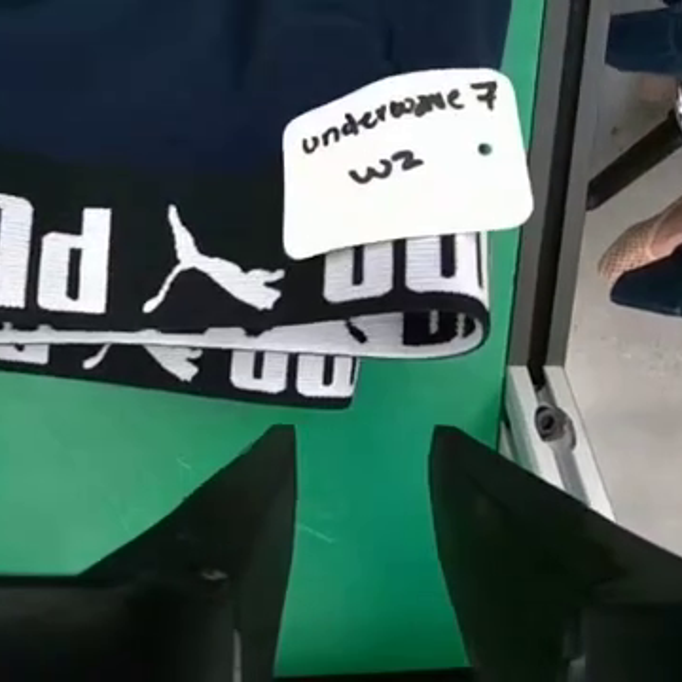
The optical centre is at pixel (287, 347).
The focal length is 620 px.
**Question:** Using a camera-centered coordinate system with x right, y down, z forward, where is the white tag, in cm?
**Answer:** [2.4, -3.8, 12.1]

